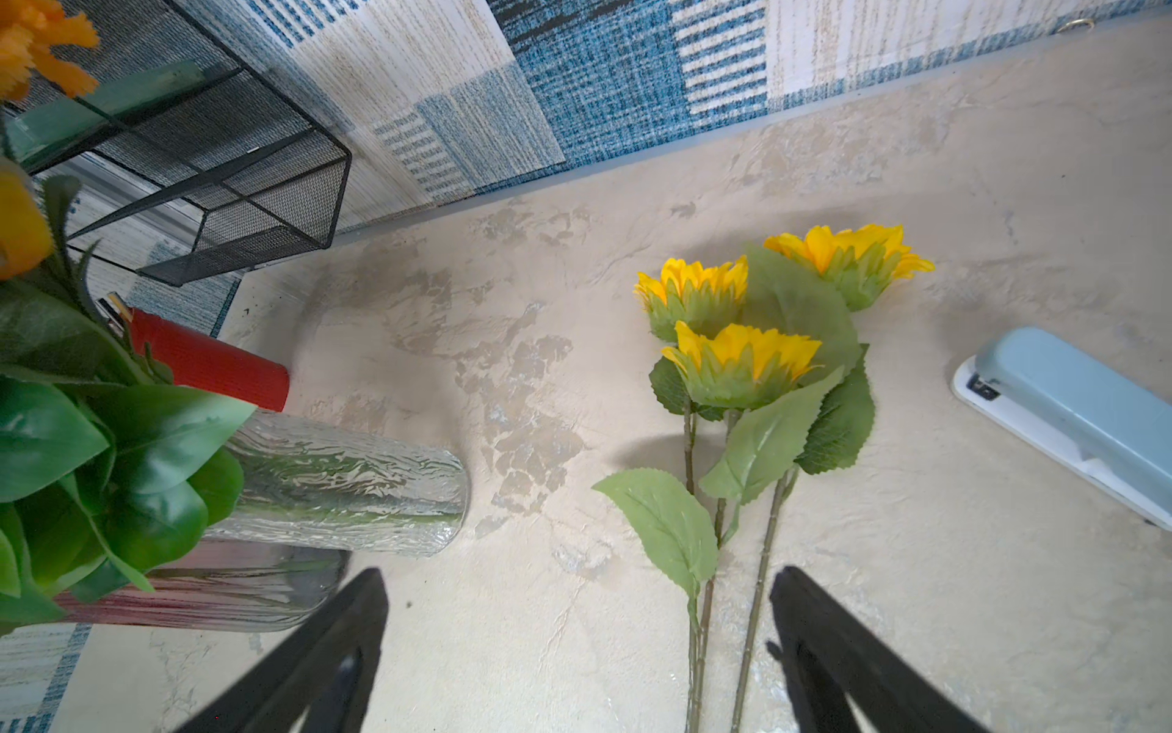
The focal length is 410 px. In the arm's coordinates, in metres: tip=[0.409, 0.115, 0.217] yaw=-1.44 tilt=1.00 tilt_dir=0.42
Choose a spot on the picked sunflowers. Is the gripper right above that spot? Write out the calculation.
Picked sunflowers: at (741, 361)
Where the gripper would land: (701, 594)
Gap right in the image ≈ 0.043 m
Gap up in the image ≈ 0.105 m
Image right, in the arm's axes = (cos(yaw), sin(yaw)) = (cos(-1.44), sin(-1.44)) = (0.130, -0.991)
Image up, in the arm's axes = (-sin(yaw), cos(yaw)) = (0.991, 0.130)
Move = gap right * image right + gap up * image up = 0.043 * (0.130, -0.991) + 0.105 * (0.991, 0.130) = (0.110, -0.029) m
Target = tip + move = (0.409, 0.115) + (0.110, -0.029) = (0.519, 0.086) m
Distance to move = sqrt(0.110^2 + (-0.029)^2) = 0.114 m
Lined up (within 0.02 m)? 0.114 >= 0.02, so no
